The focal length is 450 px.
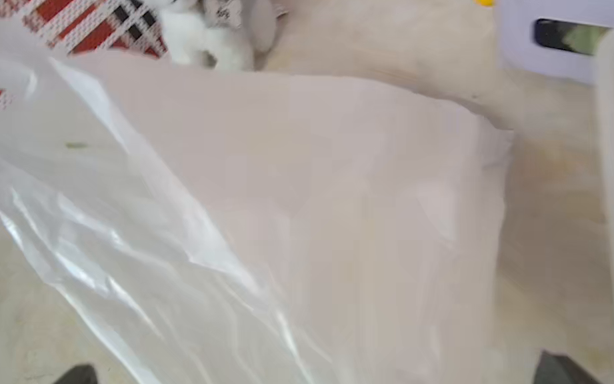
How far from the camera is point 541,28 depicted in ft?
1.28

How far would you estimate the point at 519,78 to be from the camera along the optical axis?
448 mm

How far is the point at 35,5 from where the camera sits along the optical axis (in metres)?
0.59

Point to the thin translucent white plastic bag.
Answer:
(295,200)

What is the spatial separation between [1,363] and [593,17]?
64.7cm

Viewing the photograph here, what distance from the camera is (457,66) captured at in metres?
0.48

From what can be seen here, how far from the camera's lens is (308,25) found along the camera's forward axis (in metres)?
0.61

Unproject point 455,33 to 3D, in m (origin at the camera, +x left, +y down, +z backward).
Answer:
(-0.175, -0.176, -0.509)

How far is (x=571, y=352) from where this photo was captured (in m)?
0.32

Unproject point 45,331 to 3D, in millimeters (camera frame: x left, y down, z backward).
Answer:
(277, 135, -496)

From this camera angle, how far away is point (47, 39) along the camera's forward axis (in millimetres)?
616

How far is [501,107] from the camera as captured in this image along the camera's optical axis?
1.437ft
